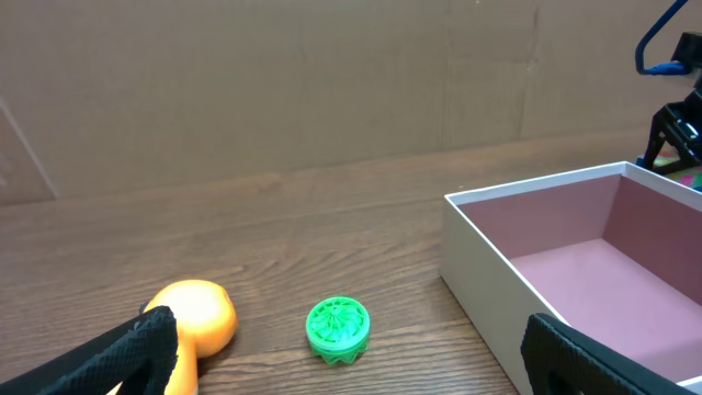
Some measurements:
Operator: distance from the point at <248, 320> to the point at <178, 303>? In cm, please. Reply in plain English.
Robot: Close to 7.5 centimetres.
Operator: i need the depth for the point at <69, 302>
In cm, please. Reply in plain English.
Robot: The camera is 36.2 centimetres from the point at <69, 302>.
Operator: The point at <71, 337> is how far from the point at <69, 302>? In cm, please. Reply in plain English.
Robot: Somewhere around 5.7 centimetres.
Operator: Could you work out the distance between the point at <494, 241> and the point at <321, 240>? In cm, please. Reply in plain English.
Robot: Just about 18.9 centimetres.
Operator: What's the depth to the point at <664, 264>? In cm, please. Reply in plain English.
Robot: It's 31.8 centimetres away.
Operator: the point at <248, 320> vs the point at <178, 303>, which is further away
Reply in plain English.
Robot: The point at <248, 320> is further.
